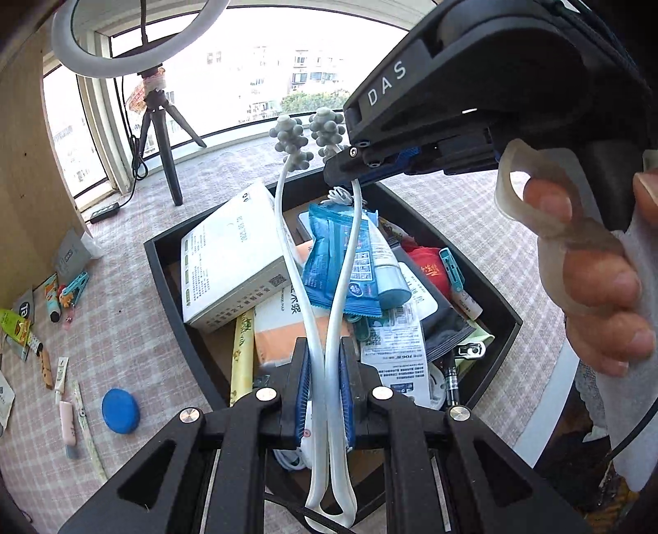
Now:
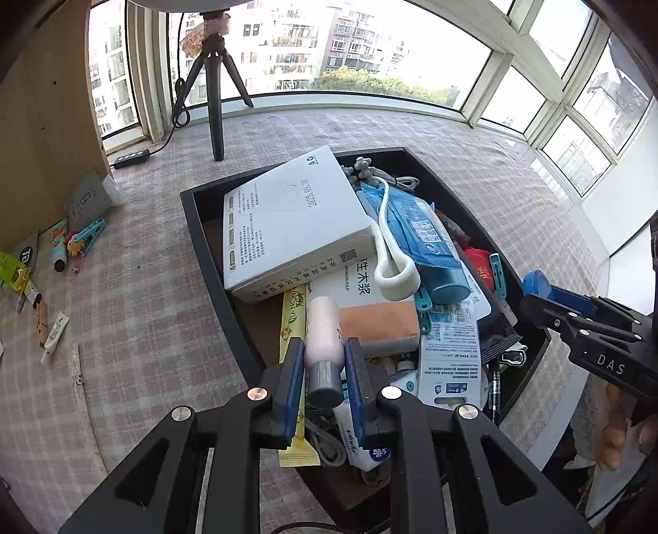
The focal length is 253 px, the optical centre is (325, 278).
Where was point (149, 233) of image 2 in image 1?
[126, 280]
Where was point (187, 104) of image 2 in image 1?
[147, 154]
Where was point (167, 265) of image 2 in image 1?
[142, 307]
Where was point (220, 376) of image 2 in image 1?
[194, 397]
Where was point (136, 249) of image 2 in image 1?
[116, 296]
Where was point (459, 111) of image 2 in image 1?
hidden
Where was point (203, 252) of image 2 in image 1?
[165, 293]
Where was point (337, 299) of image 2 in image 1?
[275, 320]
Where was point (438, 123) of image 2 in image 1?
hidden
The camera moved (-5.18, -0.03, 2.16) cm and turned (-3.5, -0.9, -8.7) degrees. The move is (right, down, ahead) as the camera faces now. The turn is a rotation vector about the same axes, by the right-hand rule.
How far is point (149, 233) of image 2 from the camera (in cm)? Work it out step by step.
Match in image 1: (126, 280)
Lens distortion: too large to triangulate
Depth ≈ 24.1 cm
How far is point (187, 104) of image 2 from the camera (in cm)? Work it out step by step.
Match in image 1: (147, 154)
Lens distortion: too large to triangulate
Depth ≈ 33.4 cm
